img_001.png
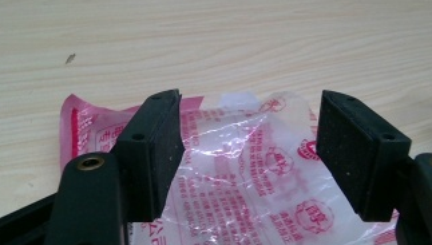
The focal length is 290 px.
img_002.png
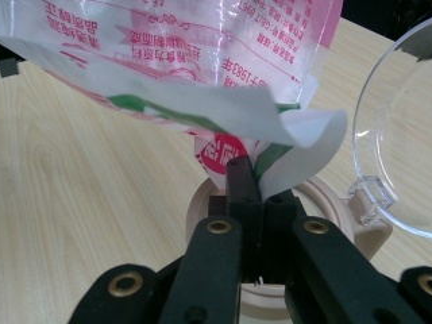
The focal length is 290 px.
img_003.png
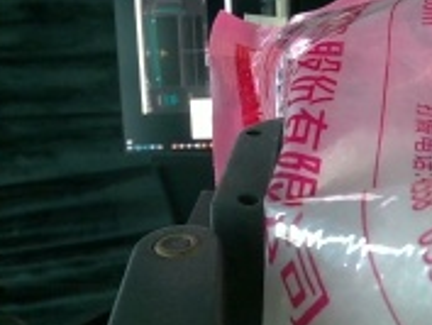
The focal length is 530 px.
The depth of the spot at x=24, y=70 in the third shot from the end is 265 millimetres.
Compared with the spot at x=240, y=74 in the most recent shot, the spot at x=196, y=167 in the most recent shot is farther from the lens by 1900 millimetres.
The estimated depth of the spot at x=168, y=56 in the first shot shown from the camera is 294 millimetres.
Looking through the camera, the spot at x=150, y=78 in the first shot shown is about 272 millimetres away.
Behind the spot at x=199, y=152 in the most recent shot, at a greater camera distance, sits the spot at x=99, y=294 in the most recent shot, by 548 millimetres.
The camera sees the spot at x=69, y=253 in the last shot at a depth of 2466 millimetres.
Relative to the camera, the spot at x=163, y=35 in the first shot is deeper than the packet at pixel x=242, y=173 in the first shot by 147 millimetres.
